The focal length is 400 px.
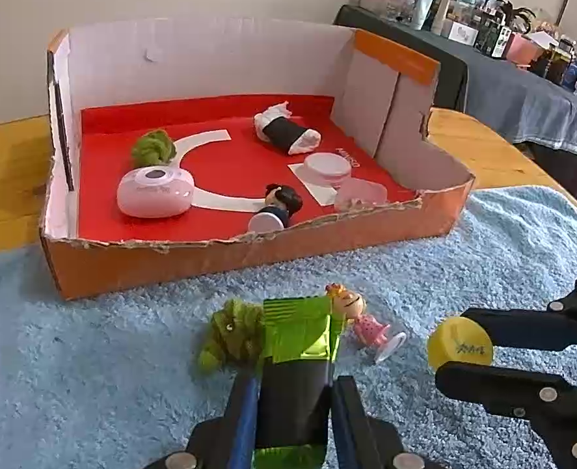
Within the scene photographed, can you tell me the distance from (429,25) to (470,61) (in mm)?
436

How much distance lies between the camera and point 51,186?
19.6cm

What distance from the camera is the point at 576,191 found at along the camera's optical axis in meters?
1.445

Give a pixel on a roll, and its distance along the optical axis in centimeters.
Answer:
(287, 133), 35.4 centimeters

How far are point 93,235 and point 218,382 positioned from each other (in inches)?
5.17

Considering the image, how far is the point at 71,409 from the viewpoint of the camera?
151 mm

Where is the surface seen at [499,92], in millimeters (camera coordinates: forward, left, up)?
(913, -555, 397)

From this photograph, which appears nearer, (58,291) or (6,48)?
(58,291)

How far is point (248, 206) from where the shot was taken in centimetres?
28.2

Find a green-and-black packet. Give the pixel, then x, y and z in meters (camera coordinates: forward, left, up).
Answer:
[296,389], at (0.115, -0.003, -0.047)

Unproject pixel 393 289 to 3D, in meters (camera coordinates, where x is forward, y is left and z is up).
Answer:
(0.243, -0.066, -0.034)

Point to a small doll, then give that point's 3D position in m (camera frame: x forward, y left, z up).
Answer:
(362, 317), at (0.210, -0.040, -0.045)

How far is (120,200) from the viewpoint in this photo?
0.801 ft

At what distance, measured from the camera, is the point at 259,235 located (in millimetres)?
198

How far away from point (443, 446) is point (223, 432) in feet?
0.439

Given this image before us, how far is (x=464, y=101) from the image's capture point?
88.4 cm

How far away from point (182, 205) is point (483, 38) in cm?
145.0

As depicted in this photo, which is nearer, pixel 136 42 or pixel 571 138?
pixel 136 42

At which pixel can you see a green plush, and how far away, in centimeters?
(231, 340), 17.6 centimeters

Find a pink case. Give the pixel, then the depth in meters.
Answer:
[155, 190], 0.243 meters

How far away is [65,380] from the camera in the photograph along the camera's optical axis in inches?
6.36

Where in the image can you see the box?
(228,252)

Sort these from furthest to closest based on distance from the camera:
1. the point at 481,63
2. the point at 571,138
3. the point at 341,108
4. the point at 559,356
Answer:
1. the point at 571,138
2. the point at 481,63
3. the point at 341,108
4. the point at 559,356
